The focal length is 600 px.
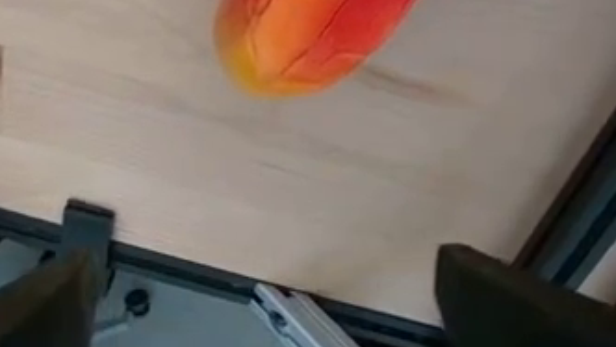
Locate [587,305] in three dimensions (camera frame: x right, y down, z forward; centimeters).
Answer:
(3.6, 1.7, 8.7)

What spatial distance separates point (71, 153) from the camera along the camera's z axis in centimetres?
27.4

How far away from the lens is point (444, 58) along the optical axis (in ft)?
0.820

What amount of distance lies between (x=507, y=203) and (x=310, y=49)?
0.461ft

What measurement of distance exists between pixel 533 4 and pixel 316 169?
10.8 cm

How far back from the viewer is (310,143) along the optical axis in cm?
27.2

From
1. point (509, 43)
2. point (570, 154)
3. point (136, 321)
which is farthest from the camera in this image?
point (136, 321)

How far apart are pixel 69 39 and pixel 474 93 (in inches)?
6.67

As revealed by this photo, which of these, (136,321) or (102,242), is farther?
(136,321)

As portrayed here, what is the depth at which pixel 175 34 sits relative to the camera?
24.3cm

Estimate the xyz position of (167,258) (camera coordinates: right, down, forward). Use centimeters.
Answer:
(-7.4, 4.5, 31.0)

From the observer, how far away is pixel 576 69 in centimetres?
25.3

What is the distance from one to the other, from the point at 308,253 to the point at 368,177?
5.3 cm

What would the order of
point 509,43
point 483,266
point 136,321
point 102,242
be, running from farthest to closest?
1. point 136,321
2. point 102,242
3. point 509,43
4. point 483,266

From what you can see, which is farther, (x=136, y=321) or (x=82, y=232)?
(x=136, y=321)

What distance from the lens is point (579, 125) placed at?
0.267 meters

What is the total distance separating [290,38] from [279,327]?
0.586ft

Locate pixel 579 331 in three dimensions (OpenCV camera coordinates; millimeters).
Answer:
(32, 19, 78)

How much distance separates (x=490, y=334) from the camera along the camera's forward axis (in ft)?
0.314

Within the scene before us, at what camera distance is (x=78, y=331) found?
0.091 metres

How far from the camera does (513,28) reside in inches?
9.59

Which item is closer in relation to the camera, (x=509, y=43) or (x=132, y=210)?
(x=509, y=43)

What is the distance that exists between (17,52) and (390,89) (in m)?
0.161
